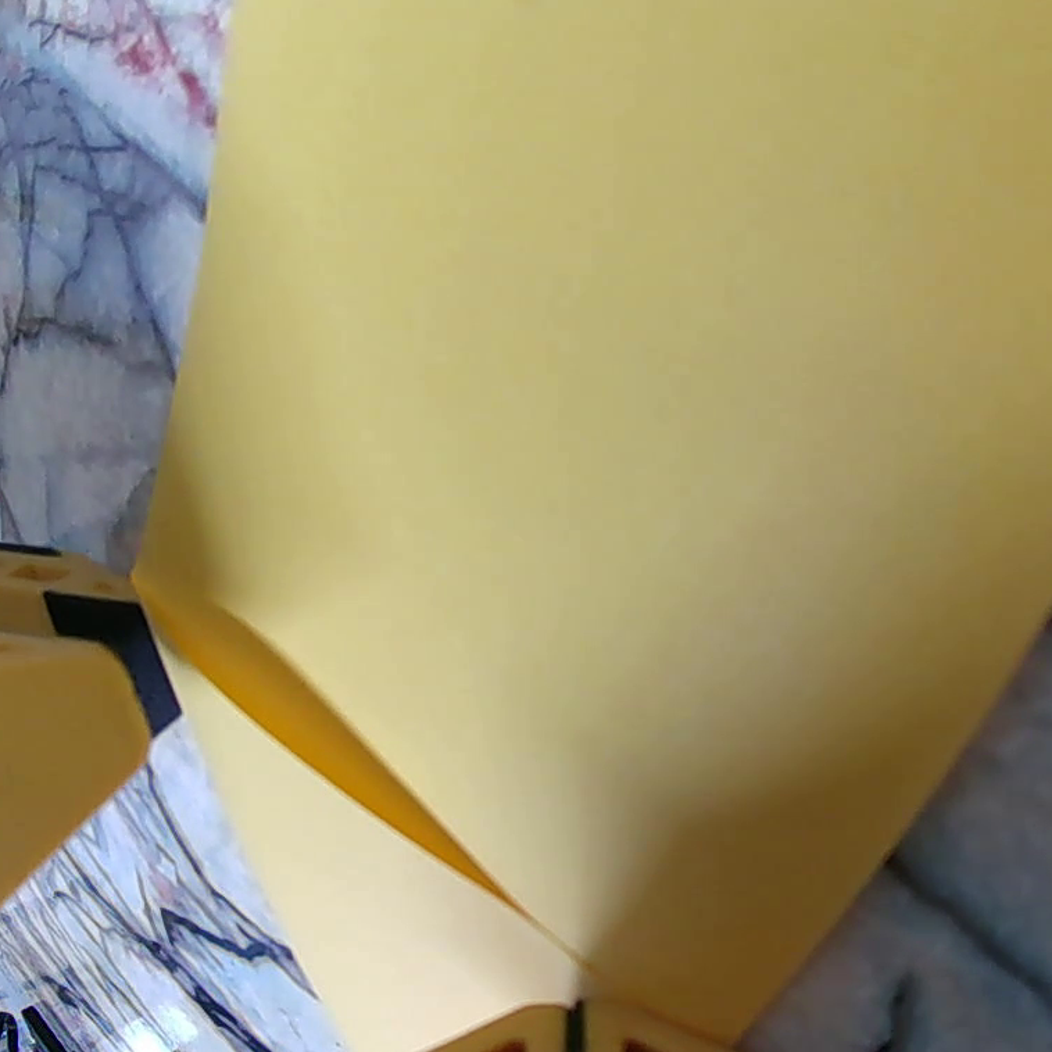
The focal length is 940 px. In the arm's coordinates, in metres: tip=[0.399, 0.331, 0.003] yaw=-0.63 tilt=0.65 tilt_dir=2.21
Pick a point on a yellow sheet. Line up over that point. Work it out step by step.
Yellow sheet: pixel (727, 203)
Where the gripper would land: (607, 967)
Gap right in the picture ~ 0.010 m
Gap up in the picture ~ 0.074 m
Picture right, in the arm's axes = (cos(yaw), sin(yaw)) = (cos(-0.63), sin(-0.63)) = (0.808, -0.589)
Picture up, in the arm's axes = (-sin(yaw), cos(yaw)) = (0.589, 0.808)
Move = gap right * picture right + gap up * picture up = 0.010 * (0.808, -0.589) + 0.074 * (0.589, 0.808) = (0.052, 0.054) m
Goal = tip + move = (0.399, 0.331) + (0.052, 0.054) = (0.451, 0.385) m
Distance to move = sqrt(0.052**2 + 0.054**2) = 0.075 m
Lined up before moving (within 0.02 m)? 0.075 >= 0.02, so no
